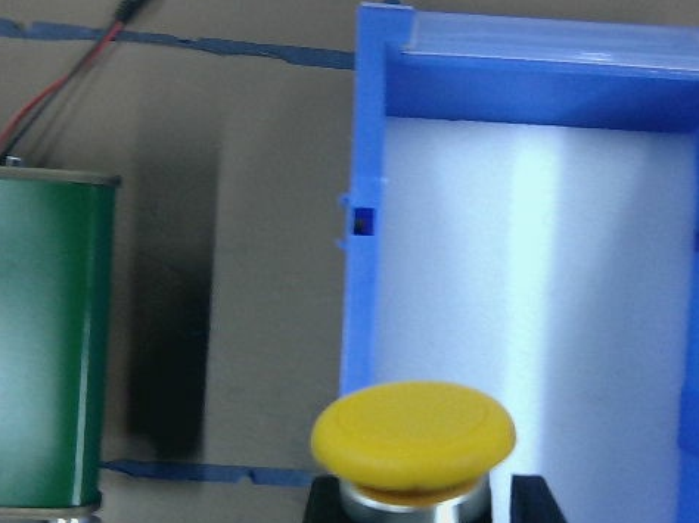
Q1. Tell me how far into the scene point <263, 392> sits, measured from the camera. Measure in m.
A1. Approximately 0.392 meters.

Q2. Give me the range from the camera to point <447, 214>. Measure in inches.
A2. That's 14.2 inches.

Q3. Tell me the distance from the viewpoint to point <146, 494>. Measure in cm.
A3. Looks like 39.2 centimeters.

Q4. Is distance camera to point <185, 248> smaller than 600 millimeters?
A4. yes

